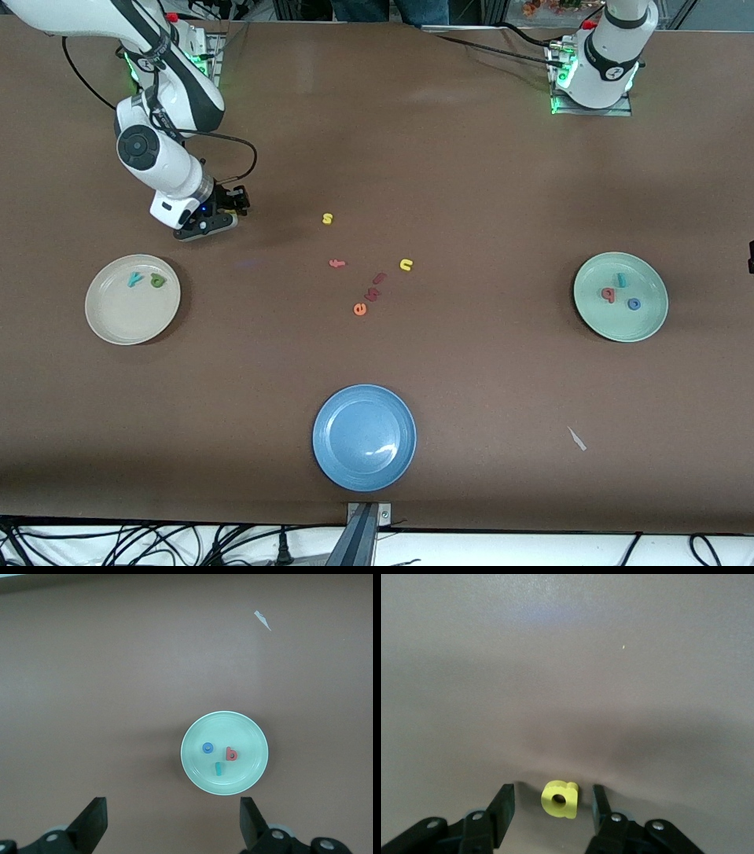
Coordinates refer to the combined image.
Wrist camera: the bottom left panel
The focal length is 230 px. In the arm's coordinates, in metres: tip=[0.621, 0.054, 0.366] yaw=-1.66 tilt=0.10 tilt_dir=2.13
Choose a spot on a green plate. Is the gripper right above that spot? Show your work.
Green plate: pixel (251, 743)
Going straight down, the gripper lands at: (195, 721)
Gap right in the picture ≈ 0.126 m
Gap up in the picture ≈ -0.054 m
Picture right, in the arm's axes = (cos(yaw), sin(yaw)) = (cos(-1.66), sin(-1.66)) = (-0.089, -0.996)
Picture up, in the arm's axes = (-sin(yaw), cos(yaw)) = (0.996, -0.089)
Move = gap right × picture right + gap up × picture up = 0.126 × (-0.089, -0.996) + (-0.054) × (0.996, -0.089) = (-0.065, -0.121) m
Goal = tip + move = (0.621, 0.054) + (-0.065, -0.121) = (0.556, -0.067) m
Distance to move = √((-0.065)² + (-0.121)²) = 0.137 m
Lined up (within 0.02 m)? 0.137 ≥ 0.02, so no
